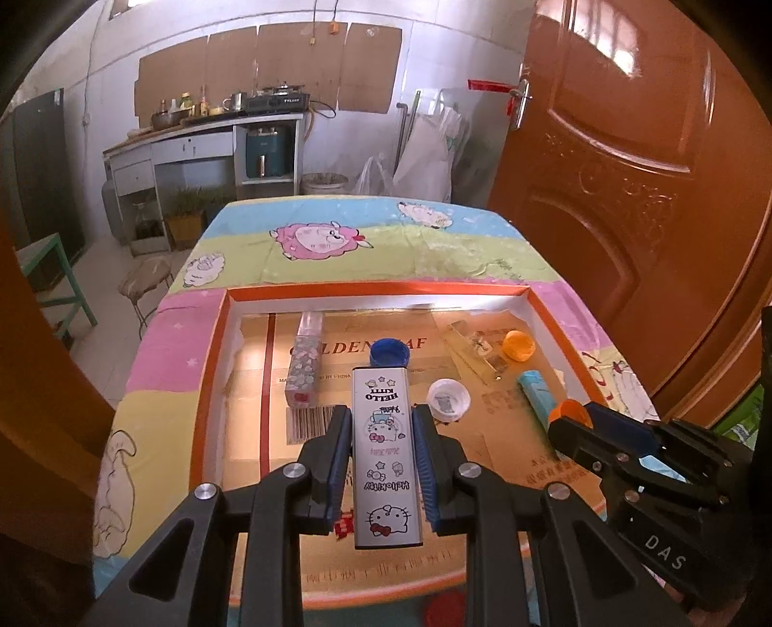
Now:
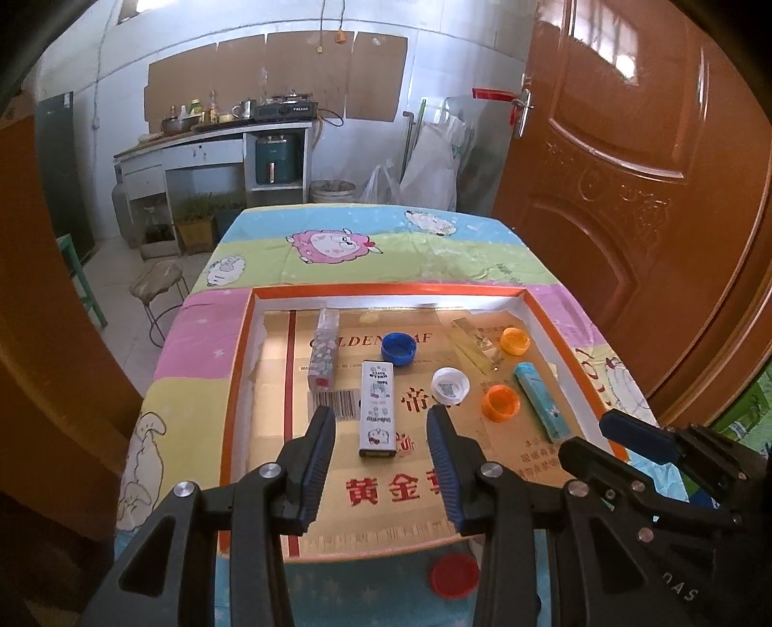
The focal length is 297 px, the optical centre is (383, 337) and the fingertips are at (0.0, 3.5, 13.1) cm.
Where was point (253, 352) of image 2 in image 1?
[227, 361]
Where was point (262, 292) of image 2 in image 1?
[239, 293]
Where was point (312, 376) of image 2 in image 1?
[290, 391]
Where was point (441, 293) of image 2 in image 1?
[437, 293]
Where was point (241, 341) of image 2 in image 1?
[211, 350]
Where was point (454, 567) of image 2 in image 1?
[450, 606]
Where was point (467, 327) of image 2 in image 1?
[465, 331]
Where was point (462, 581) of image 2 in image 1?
[457, 619]
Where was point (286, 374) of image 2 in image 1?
[263, 387]
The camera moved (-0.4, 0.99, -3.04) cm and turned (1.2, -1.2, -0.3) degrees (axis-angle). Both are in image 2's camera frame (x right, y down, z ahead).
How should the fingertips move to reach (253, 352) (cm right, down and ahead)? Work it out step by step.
Same point in image 1: (227, 361)
Lens distortion: too large to triangulate
Depth ≈ 24.1 cm
Right of the camera ≈ -11.3 cm
Down from the camera ≈ 1.3 cm
Offset = (right, down, depth) - fingertips = (-11.3, 1.3, 24.1) - (0.0, 3.5, 13.1) = (-11.3, -2.2, 11.0) cm
Would the fingertips close on that exact spot? no
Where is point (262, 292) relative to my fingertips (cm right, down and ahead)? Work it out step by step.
Same point in image 1: (239, 293)
Lens distortion: too large to triangulate
Depth ≈ 26.3 cm
Right of the camera ≈ -11.4 cm
Down from the camera ≈ -4.3 cm
Offset = (right, down, depth) - fingertips = (-11.4, -4.3, 26.3) - (0.0, 3.5, 13.1) = (-11.4, -7.8, 13.2) cm
Would the fingertips close on that exact spot? no
